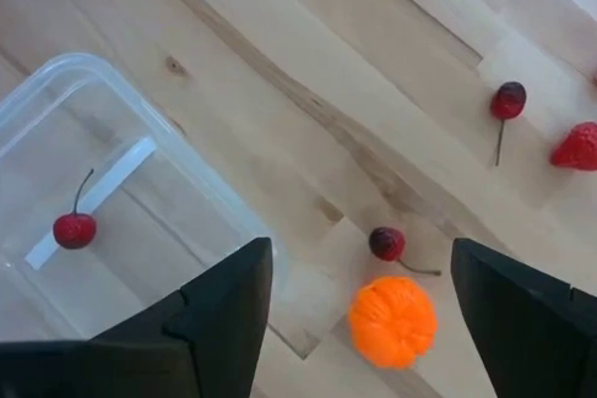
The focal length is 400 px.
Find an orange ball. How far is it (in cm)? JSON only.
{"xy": [392, 321], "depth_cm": 22.4}
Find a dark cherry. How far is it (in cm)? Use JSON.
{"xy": [386, 244], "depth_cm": 24.5}
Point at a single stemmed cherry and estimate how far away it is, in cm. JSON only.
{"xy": [74, 228], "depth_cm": 24.2}
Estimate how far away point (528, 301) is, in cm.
7.3
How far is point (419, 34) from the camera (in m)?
0.275
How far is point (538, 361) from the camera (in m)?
0.071
